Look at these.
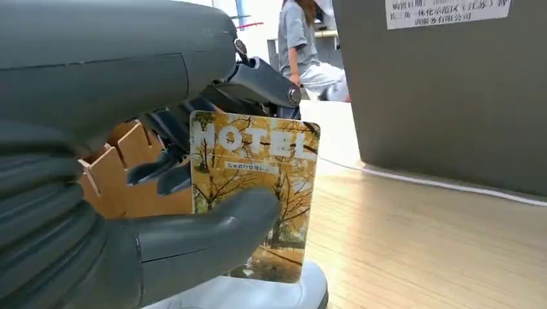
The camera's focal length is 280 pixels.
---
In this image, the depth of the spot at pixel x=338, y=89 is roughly 177.6cm.
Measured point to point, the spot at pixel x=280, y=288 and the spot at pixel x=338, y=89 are 174.1cm apart.
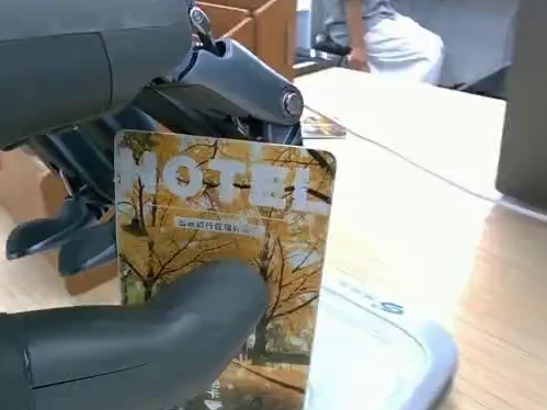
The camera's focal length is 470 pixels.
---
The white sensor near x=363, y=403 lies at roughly 15.6cm from the camera.
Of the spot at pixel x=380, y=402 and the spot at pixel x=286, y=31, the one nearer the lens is the spot at pixel x=380, y=402.
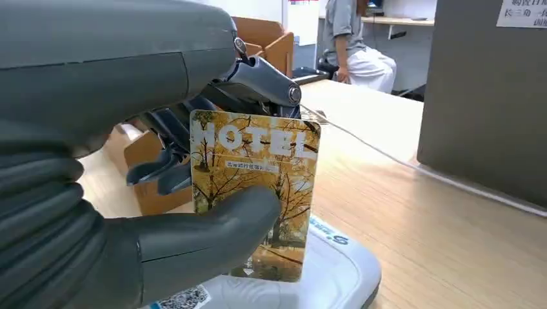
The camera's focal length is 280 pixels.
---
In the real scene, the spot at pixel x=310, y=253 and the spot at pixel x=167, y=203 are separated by 13.7cm, point to point.
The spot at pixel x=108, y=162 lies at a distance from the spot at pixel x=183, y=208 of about 13.0cm.
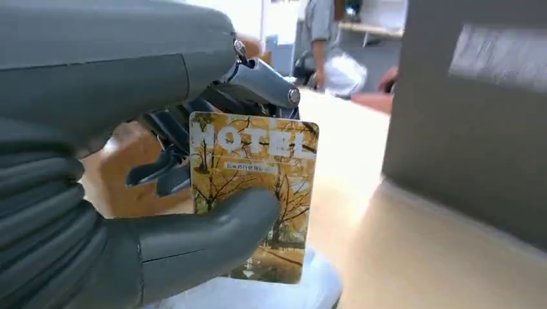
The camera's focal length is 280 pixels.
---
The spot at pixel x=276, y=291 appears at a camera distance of 16.8cm.
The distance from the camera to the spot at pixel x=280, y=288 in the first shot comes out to 15.6cm.
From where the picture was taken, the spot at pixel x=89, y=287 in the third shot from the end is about 24.2cm away.
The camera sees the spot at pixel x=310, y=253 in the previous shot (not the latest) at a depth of 16.8cm.
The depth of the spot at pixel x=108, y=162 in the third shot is 30.8cm.
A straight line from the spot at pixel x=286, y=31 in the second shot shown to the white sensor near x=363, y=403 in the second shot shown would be 18.9cm long.
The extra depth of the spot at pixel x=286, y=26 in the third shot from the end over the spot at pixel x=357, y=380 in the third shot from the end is 8.8cm.
